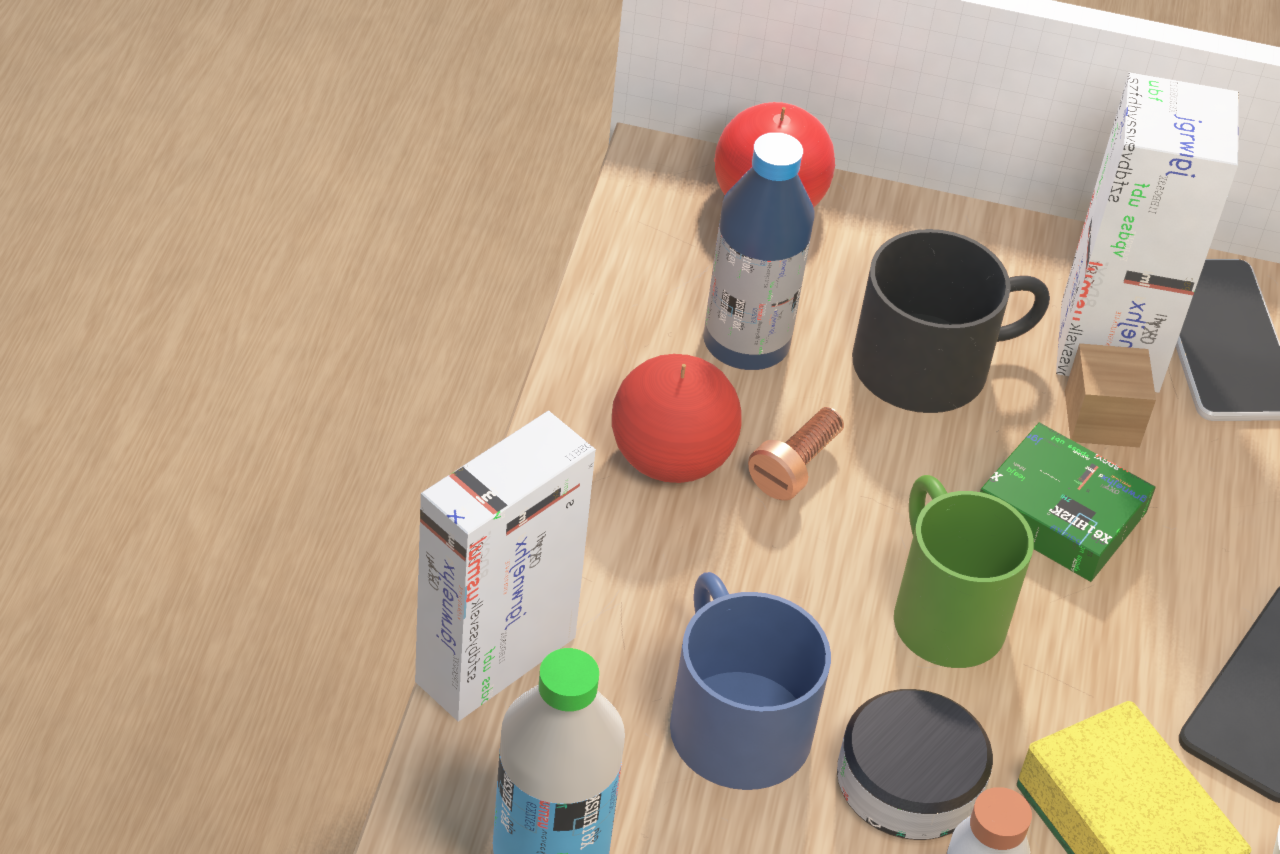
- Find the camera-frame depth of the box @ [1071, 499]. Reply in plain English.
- Roughly 1.56 m from the viewpoint.
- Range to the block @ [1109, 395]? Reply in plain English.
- The block @ [1109, 395] sits about 1.59 m away.
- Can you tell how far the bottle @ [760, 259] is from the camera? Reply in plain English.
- Somewhere near 1.57 m.
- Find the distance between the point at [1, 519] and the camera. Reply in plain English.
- 2.39 m or so.
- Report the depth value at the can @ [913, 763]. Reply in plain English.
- The can @ [913, 763] sits about 1.40 m away.
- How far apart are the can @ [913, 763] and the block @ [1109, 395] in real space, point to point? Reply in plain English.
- approx 0.32 m
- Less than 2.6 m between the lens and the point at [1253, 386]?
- yep
